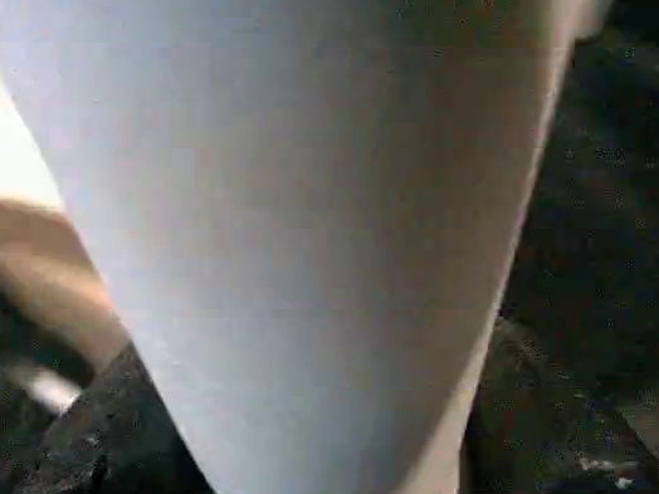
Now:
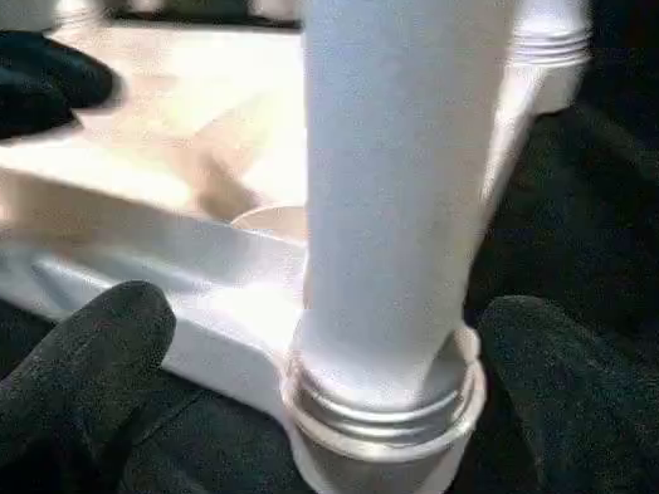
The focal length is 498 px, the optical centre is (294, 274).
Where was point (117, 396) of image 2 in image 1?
on the gripper
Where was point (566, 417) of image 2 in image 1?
on the gripper
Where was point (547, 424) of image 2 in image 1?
on the gripper
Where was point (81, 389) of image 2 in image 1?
on the gripper
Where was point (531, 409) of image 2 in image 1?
on the gripper
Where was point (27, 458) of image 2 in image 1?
on the gripper
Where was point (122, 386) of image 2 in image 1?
on the gripper
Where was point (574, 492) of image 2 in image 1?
on the gripper
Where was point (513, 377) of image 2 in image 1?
on the gripper
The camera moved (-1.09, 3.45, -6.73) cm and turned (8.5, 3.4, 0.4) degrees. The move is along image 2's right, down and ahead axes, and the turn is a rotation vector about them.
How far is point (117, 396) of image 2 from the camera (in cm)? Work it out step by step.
In image 1: it moves with the camera, so can't triangulate
Depth ≈ 7.5 cm
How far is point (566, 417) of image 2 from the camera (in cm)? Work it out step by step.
In image 1: it moves with the camera, so can't triangulate
Depth ≈ 7.7 cm
